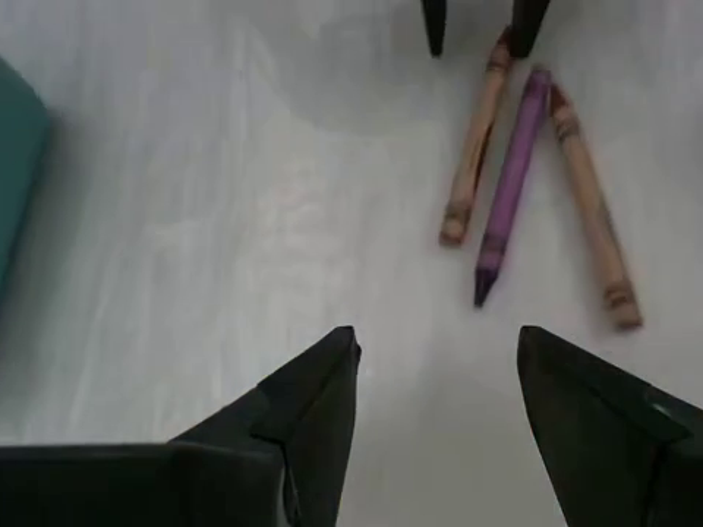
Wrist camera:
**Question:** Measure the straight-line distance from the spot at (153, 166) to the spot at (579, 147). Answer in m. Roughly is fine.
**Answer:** 0.17m

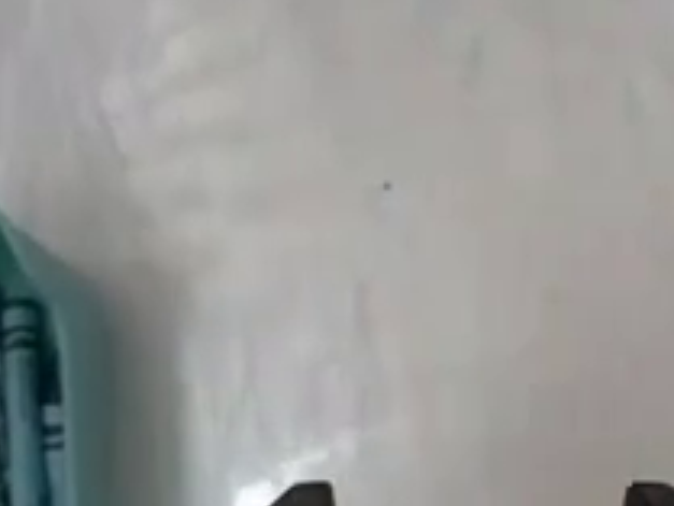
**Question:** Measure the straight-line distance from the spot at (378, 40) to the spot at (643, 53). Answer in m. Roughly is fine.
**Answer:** 0.07m

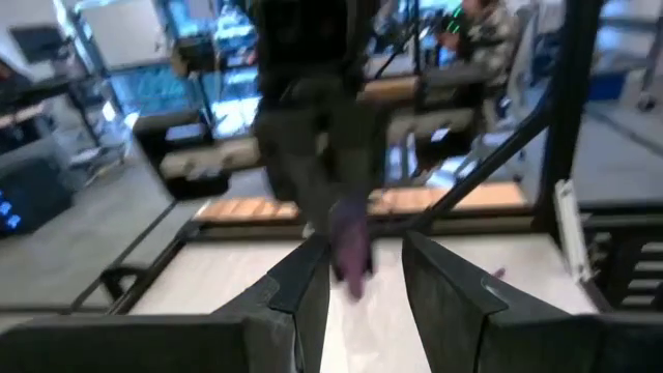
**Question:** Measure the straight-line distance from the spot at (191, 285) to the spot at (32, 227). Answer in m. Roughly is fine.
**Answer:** 3.09m

